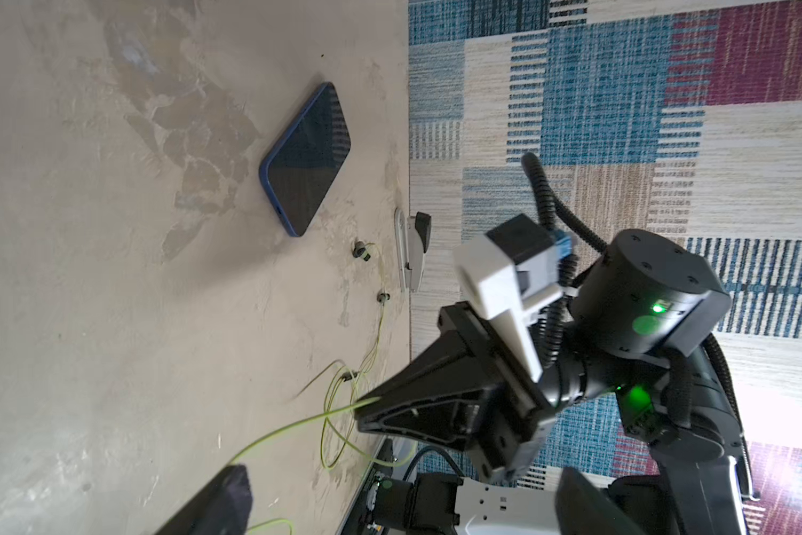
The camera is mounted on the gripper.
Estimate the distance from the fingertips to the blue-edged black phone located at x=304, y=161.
approx. 27.7 cm
